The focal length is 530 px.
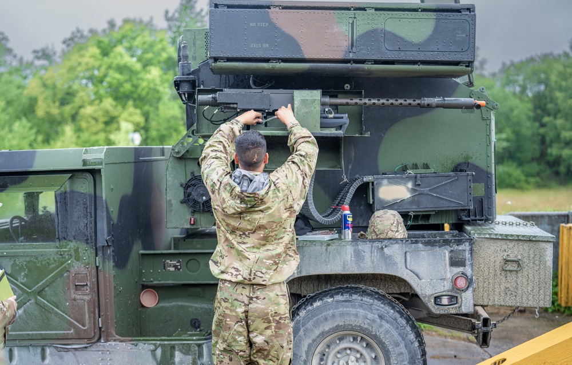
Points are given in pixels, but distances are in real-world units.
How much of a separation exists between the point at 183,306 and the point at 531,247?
3.01 m

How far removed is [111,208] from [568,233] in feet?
18.0

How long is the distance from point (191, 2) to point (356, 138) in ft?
106

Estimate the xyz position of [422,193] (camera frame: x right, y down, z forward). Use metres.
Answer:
(1.18, 0.09, 4.54)

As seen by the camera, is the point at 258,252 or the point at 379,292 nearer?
the point at 258,252

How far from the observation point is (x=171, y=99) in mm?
31953

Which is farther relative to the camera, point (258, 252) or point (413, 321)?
point (413, 321)

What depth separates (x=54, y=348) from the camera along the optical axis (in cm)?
421

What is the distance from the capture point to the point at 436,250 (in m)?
4.05

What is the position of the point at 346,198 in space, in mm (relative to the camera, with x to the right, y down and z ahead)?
(518, 140, 4527)

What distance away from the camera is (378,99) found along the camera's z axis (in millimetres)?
4383

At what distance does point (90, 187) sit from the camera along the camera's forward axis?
4.25 metres

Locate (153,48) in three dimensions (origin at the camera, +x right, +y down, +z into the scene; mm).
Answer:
(-8001, -8070, 31844)

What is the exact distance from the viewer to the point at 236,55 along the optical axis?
13.7 feet

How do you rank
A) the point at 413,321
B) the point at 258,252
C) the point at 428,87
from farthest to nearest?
the point at 428,87
the point at 413,321
the point at 258,252

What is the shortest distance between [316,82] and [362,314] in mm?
2081

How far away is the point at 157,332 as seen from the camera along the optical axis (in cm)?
483

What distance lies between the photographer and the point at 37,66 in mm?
36156

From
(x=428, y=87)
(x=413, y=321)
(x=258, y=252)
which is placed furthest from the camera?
(x=428, y=87)

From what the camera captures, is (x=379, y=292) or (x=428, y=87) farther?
(x=428, y=87)

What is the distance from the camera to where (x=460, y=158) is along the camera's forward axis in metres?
4.83

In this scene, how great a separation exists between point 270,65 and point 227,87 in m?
0.84

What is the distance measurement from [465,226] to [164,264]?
8.75 ft
